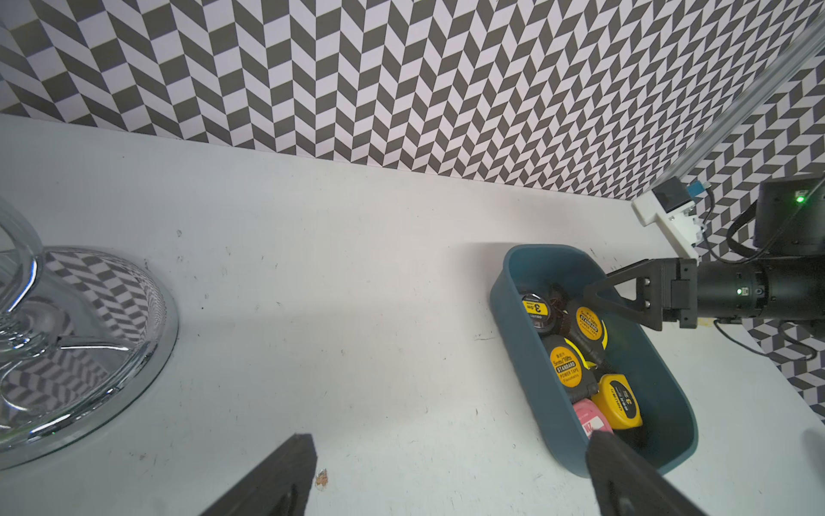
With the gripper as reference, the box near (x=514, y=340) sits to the right.
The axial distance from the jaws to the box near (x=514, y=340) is 190 mm.
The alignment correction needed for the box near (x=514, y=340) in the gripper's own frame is 95 mm to the right and 122 mm down.
